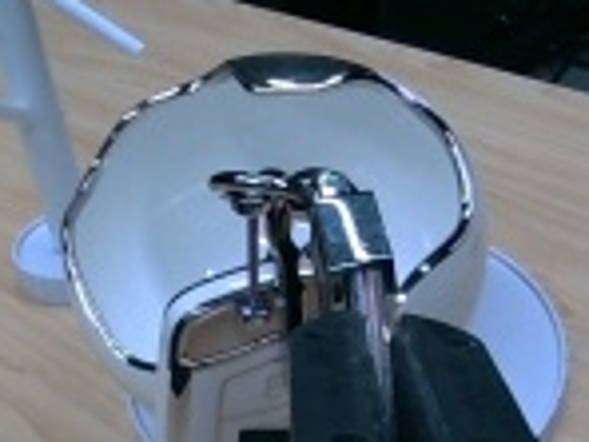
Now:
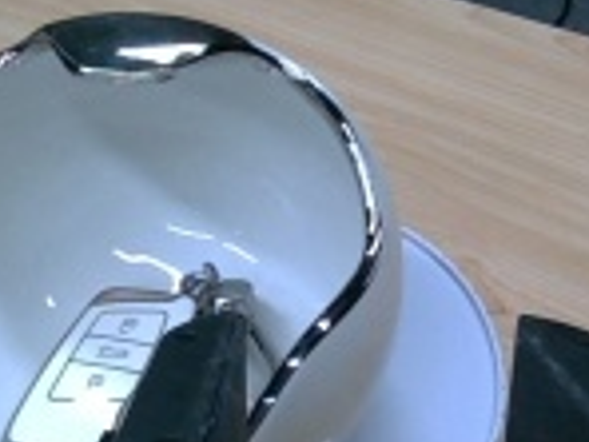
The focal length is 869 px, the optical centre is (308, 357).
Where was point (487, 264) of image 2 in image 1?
[554, 278]
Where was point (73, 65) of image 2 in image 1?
[249, 86]
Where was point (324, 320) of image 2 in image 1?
[425, 265]
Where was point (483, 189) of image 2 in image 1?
[552, 222]
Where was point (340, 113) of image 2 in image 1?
[445, 124]
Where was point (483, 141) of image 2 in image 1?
[552, 186]
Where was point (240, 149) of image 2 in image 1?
[361, 160]
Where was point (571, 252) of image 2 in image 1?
out of view
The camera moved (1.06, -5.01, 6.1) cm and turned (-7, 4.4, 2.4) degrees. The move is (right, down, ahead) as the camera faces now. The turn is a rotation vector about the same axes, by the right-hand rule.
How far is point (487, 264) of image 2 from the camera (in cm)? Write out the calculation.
Same point in image 1: (554, 278)
Lens distortion: small
With the camera's turn undone = (554, 278) rotated by (7, -4.4, -2.4) degrees = (482, 163)
Shift in y = 163 - 264 = -101 px
Pixels from centre = 163 - 357 = -194 px
Depth = (focal length * move down - pixels from centre * move ahead) / shift = (869 * (-5.01) - (-194) * 6.1) / (-101) = (-4353.69 - (-1183.4)) / (-101) = -3170.29 / (-101) = 31.4 cm
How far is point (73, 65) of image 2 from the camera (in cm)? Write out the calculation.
Same point in image 1: (249, 86)
Lens distortion: small
With the camera's turn undone = (249, 86) rotated by (7, -4.4, -2.4) degrees = (163, -34)
Shift in y = -34 - 65 = -99 px
Pixels from centre = -34 - 357 = -391 px
Depth = (focal length * move down - pixels from centre * move ahead) / shift = (869 * (-5.01) - (-391) * 6.1) / (-99) = (-4353.69 - (-2385.1)) / (-99) = -1968.59 / (-99) = 19.9 cm
